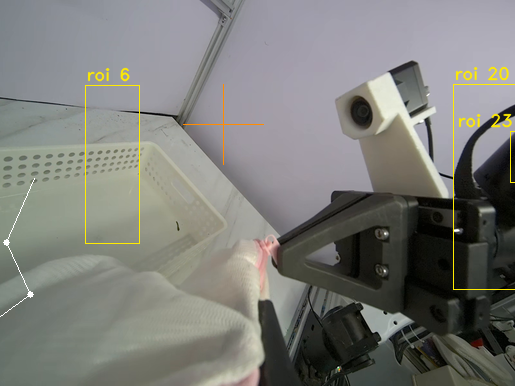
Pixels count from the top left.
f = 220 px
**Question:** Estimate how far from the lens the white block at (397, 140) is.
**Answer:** about 5.6in

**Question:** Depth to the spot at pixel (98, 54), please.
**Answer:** about 19.7in

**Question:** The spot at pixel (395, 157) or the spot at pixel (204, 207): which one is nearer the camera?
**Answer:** the spot at pixel (395, 157)

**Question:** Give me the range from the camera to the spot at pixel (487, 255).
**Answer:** about 4.4in

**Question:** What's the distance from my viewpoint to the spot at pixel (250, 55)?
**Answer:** about 27.2in

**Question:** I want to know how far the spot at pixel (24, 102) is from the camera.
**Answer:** about 17.9in

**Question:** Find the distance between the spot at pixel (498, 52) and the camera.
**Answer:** about 17.6in

